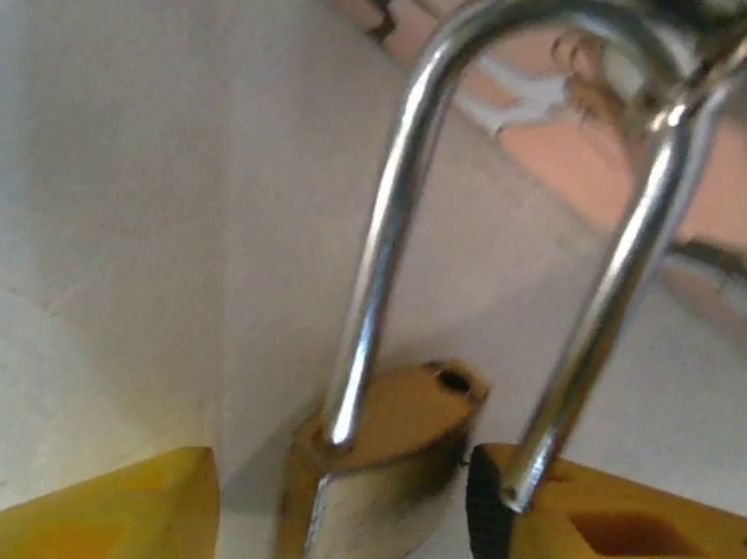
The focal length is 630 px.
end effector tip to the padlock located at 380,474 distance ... 19 millimeters
